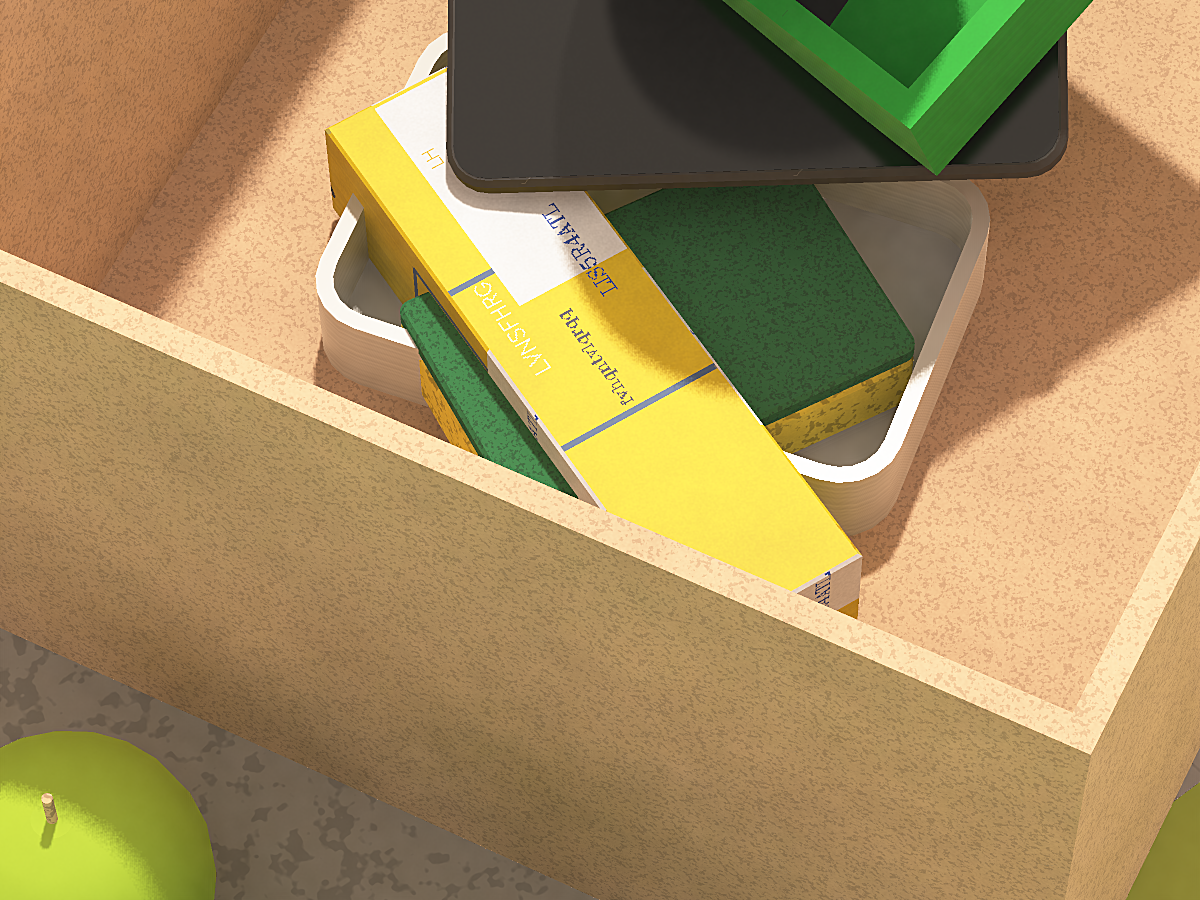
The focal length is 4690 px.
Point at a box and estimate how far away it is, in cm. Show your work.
Location: (586, 351)
Opposite edges: (530, 429), (670, 303)
Size in the image = √((670 − 530)² + (429 − 303)²) = 188 px
Real size ≈ 4.6 cm
Distance = focal length × real size / size in the image = 4690 × 4.6 / 188 = 114.8 cm
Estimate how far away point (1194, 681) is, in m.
1.028
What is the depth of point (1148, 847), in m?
1.079
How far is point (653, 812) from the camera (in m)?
1.025
